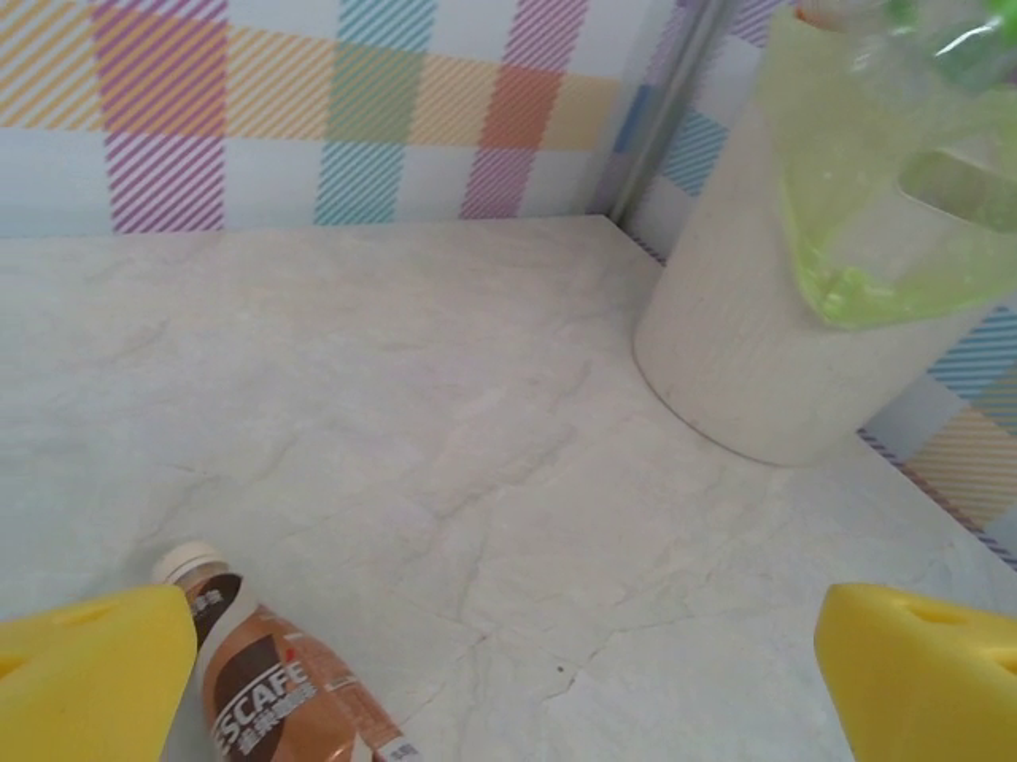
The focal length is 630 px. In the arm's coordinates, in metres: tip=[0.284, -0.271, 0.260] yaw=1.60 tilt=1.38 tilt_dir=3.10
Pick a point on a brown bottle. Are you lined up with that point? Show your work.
Brown bottle: at (280, 699)
Spot straight below the gripper: below the picture
Error right in the picture ≈ -0.032 m
Error up in the picture ≈ 0.064 m
Picture right, in the arm's axes = (cos(yaw), sin(yaw)) = (cos(1.60), sin(1.60)) = (-0.029, 1.000)
Picture up, in the arm's axes = (-sin(yaw), cos(yaw)) = (-1.000, -0.029)
Move = error right × picture right + error up × picture up = -0.032 × (-0.029, 1.000) + 0.064 × (-1.000, -0.029) = (-0.063, -0.034) m
New position = tip + move = (0.284, -0.271) + (-0.063, -0.034) = (0.221, -0.305) m
Length of the move = √((-0.063)² + (-0.034)²) = 0.072 m
Lined up (within 0.02 m)? 0.072 ≥ 0.02, so no
